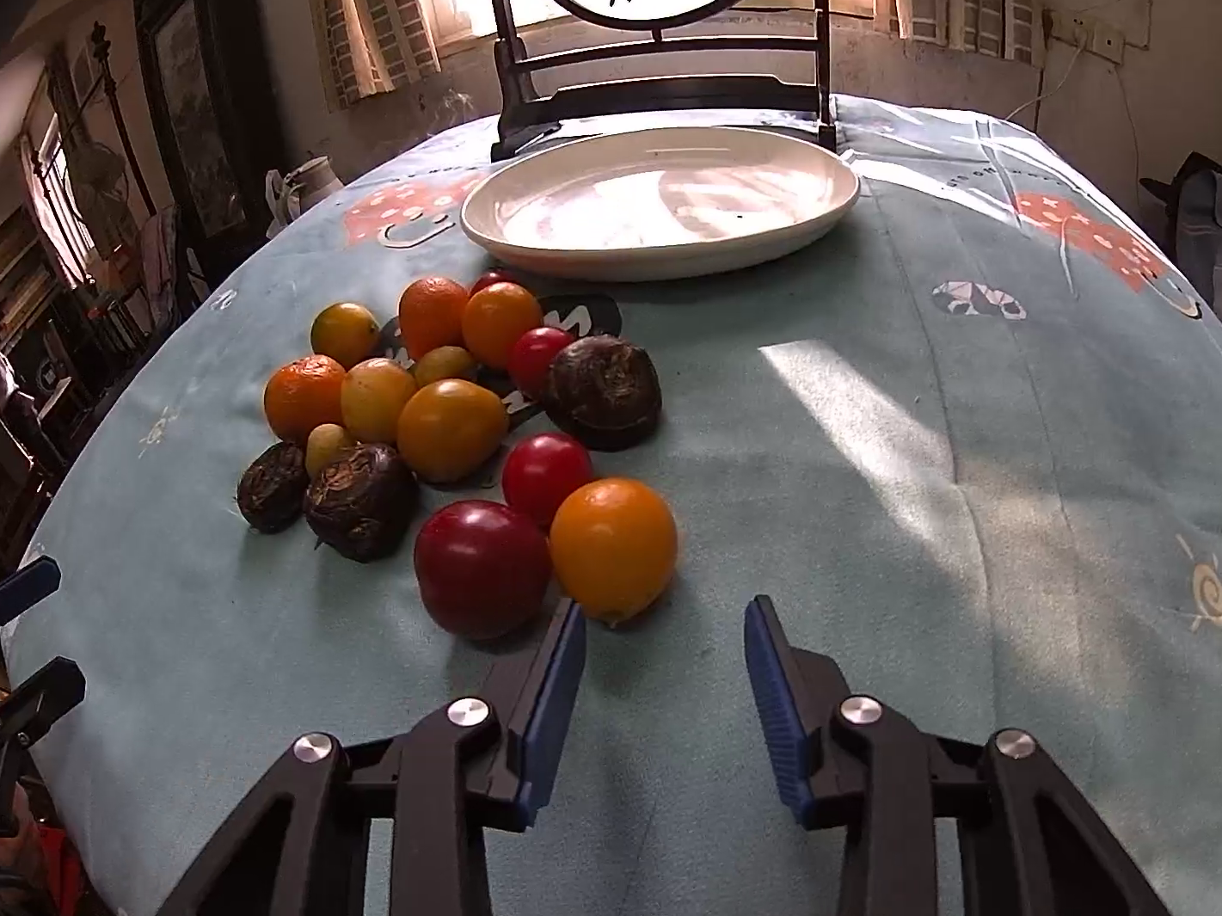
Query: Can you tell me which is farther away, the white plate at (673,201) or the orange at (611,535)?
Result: That would be the white plate.
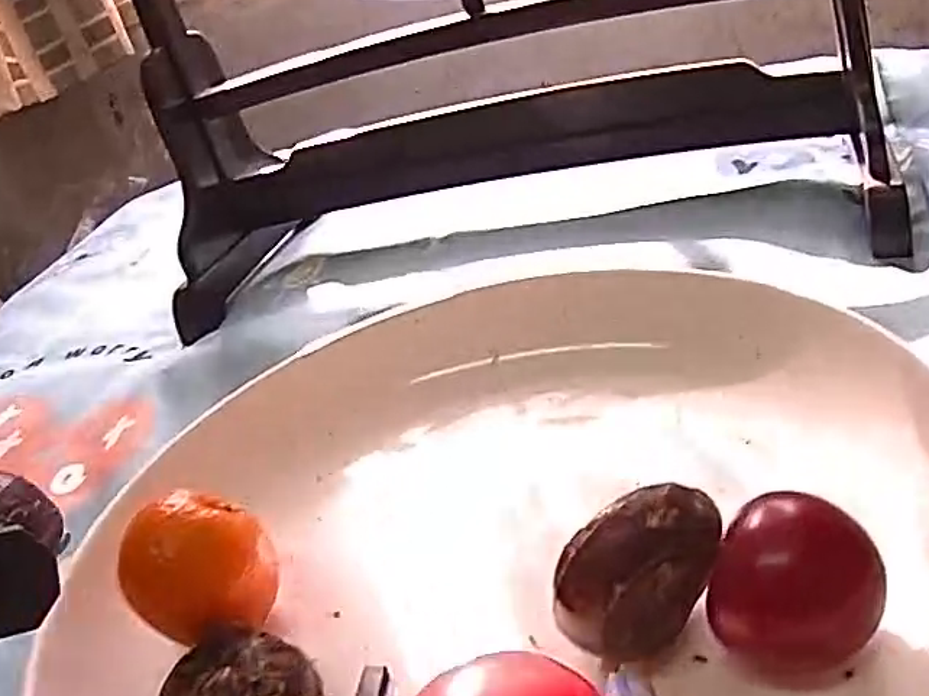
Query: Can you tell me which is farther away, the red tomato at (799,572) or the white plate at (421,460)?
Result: That would be the white plate.
